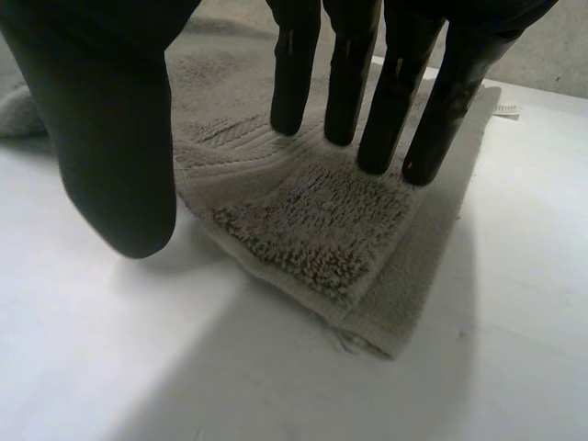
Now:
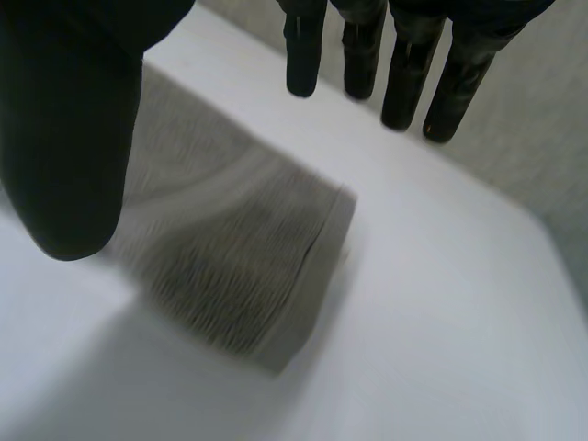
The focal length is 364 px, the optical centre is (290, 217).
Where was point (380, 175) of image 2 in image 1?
[552, 127]
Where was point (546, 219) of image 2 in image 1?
out of view
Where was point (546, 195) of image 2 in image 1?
out of view
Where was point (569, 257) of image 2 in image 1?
out of view
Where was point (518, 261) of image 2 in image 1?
out of view
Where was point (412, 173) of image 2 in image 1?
[584, 120]
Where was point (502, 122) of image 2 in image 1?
out of view
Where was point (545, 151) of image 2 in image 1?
out of view
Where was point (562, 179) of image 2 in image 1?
out of view
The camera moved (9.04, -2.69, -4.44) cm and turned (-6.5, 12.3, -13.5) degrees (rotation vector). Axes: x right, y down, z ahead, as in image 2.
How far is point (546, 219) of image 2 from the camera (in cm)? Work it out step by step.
Same point in image 1: out of view, so can't triangulate
Depth ≈ 59.2 cm
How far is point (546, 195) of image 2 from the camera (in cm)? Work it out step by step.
Same point in image 1: out of view, so can't triangulate
Depth ≈ 57.6 cm
